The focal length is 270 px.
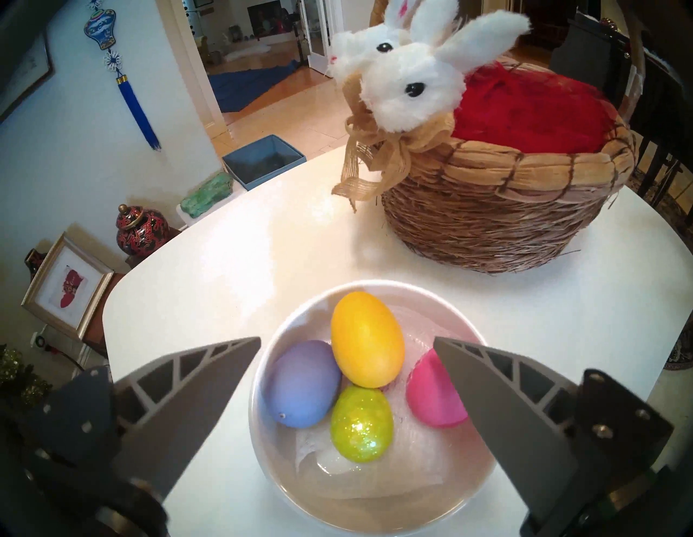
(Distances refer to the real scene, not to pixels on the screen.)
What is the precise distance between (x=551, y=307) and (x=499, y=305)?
47 millimetres

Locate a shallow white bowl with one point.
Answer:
[284, 488]

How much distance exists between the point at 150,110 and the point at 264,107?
1.99 metres

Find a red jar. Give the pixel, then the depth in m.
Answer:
(140, 228), 0.907 m

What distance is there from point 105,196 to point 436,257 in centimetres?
133.0

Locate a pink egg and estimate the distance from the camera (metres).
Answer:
[431,397], 0.132 metres

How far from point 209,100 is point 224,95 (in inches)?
46.64

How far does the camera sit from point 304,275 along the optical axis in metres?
0.25

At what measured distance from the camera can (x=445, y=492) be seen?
0.11m

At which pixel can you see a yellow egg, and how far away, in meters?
(367,339), 0.137 meters

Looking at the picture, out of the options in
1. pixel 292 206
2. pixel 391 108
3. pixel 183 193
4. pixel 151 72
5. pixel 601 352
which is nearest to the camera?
pixel 391 108

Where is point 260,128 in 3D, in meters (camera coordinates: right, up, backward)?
(-0.790, 1.274, -2.298)

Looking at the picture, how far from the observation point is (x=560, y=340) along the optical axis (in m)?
0.19

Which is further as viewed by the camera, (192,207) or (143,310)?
(192,207)

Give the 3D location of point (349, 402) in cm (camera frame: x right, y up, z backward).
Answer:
(0.2, -7.0, -13.4)

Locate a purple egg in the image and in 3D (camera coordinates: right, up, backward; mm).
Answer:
[301, 384], at (-23, -61, -133)

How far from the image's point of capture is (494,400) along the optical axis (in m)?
0.07

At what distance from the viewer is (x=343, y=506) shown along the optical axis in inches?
4.41

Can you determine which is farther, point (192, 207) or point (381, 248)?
point (192, 207)

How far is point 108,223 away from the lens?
98.6 centimetres

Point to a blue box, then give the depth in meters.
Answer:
(262, 161), 1.465 meters

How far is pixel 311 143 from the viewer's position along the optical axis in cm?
201.0

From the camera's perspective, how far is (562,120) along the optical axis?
0.601ft
